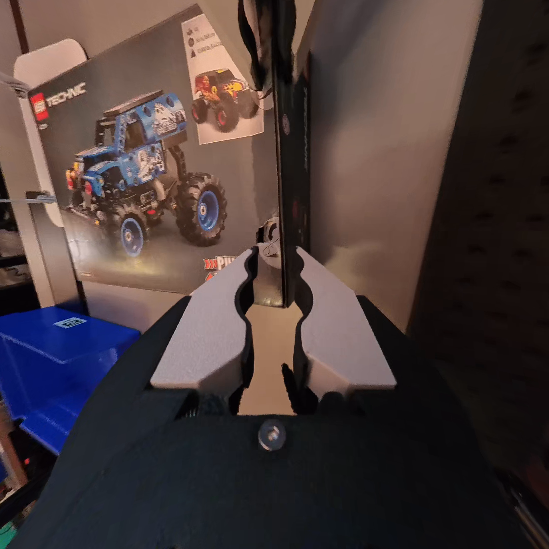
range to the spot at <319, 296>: 94 millimeters.
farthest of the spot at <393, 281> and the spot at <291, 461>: The spot at <393, 281>.
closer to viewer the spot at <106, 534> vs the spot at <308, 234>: The spot at <106, 534>.
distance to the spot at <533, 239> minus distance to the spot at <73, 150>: -73 millimeters.
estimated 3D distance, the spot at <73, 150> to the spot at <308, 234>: 233 millimeters.
